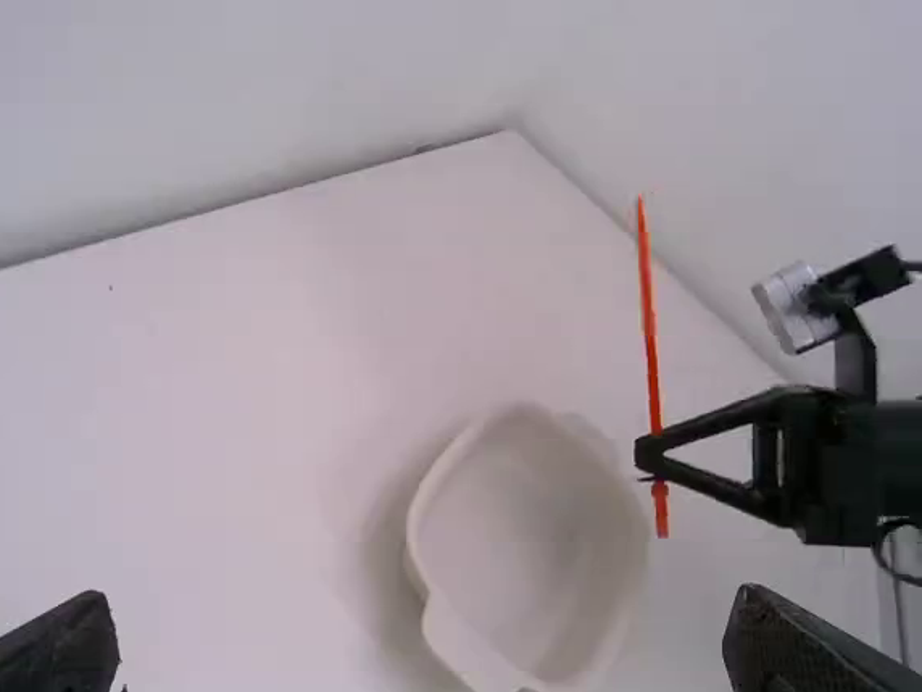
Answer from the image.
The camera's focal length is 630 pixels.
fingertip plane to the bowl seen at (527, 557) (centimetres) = 25.5
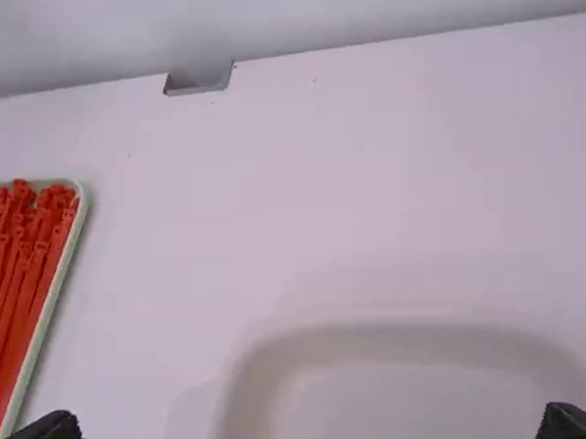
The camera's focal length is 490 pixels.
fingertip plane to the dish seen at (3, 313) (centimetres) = 23.1
